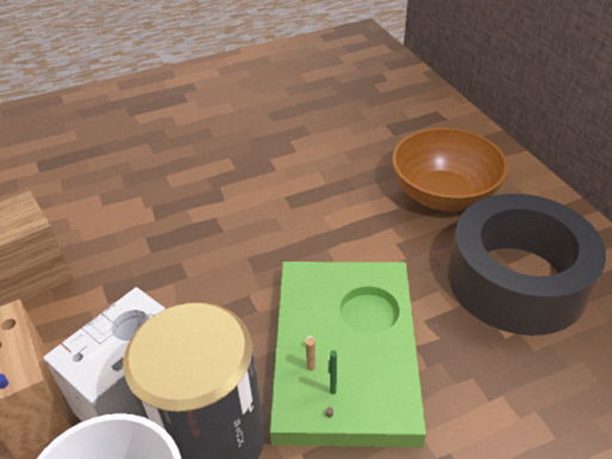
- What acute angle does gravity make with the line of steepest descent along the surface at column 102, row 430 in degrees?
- About 6 deg.
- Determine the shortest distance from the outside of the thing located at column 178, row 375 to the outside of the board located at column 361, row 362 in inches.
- About 0.2 inches.
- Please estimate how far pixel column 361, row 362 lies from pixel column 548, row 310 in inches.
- About 5.8 inches.
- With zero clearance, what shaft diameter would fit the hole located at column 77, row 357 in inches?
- About 0.3 inches.
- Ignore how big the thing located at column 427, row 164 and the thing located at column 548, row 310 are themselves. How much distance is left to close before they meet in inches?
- About 0.5 inches.
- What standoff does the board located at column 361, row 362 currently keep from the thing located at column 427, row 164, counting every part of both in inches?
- About 2.8 inches.
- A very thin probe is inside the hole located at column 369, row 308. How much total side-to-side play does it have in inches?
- About 1.8 inches.
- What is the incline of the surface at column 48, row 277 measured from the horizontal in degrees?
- About 90 deg.
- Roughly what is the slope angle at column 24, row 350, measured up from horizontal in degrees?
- About 0 deg.
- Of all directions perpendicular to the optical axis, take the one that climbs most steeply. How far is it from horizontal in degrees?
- About 46 deg.
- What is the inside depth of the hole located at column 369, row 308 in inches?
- About 0.4 inches.
